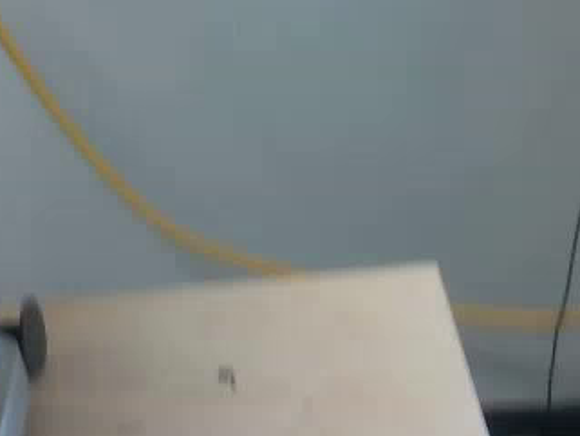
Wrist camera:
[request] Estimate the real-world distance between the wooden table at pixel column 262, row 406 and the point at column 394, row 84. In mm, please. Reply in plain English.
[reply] They're about 643 mm apart.
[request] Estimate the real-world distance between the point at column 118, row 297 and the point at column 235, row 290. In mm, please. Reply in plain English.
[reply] They're about 86 mm apart.
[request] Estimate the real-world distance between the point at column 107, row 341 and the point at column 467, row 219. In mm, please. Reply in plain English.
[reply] They're about 712 mm apart.
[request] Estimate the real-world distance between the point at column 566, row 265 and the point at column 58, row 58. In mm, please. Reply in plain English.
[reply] They're about 685 mm apart.
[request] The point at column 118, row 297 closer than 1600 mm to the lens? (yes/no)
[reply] yes
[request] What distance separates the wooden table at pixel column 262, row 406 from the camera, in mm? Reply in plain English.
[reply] Estimated at 698 mm.
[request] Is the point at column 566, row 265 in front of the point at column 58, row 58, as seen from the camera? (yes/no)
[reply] no
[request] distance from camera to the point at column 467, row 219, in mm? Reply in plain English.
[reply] It's roughly 1375 mm from the lens.
